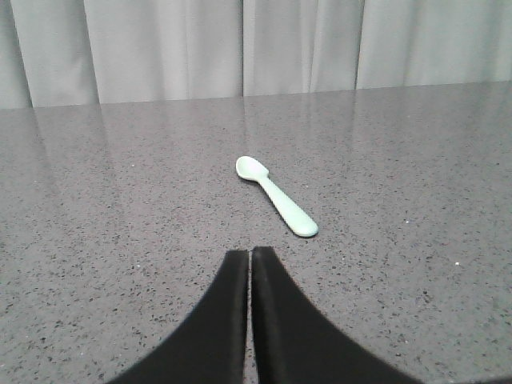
Check whether the spoon sits less than 20 cm away from the jaw tips.

No

